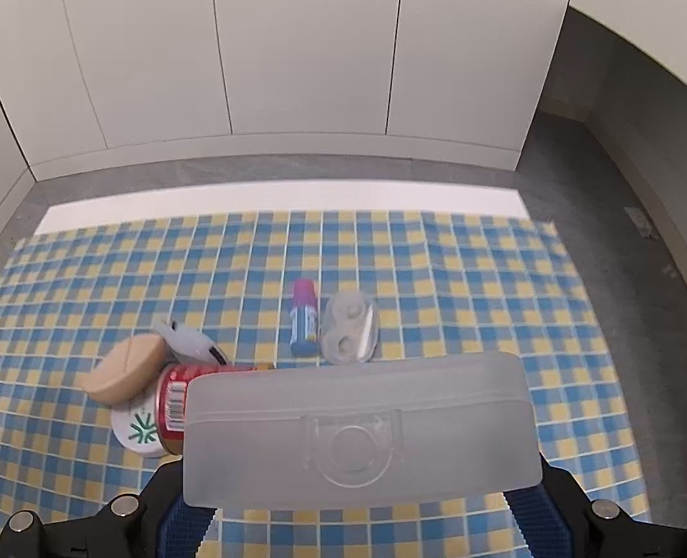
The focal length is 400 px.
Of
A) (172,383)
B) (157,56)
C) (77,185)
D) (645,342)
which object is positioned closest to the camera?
(172,383)

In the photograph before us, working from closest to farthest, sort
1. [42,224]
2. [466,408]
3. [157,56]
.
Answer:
[466,408] < [42,224] < [157,56]

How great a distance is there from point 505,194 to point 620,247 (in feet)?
2.977

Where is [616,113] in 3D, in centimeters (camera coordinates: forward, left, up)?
(130.2, -114.7, 75.5)

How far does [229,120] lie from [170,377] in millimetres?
1072

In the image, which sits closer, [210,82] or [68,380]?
[68,380]

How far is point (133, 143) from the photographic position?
3.709ft

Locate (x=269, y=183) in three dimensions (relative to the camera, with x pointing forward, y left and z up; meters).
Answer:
(0.383, 0.074, 0.096)

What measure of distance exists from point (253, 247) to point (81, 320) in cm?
16.2

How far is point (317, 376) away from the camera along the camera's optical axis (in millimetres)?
83

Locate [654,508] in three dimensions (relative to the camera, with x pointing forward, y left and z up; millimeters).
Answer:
(529, -652, -459)

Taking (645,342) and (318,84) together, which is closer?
(645,342)

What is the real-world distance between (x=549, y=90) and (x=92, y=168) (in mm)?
1874

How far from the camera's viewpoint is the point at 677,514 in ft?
1.664

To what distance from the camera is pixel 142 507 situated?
6.9 centimetres

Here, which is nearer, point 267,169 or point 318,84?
point 318,84

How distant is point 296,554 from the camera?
0.183 m

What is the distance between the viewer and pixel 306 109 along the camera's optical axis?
42.11 inches

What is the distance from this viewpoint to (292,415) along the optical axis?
0.080 m

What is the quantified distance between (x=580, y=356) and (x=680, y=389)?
814 mm

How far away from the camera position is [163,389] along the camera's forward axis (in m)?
0.191

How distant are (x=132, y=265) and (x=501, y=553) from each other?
35.8cm

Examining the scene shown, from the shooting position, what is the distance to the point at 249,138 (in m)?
1.146
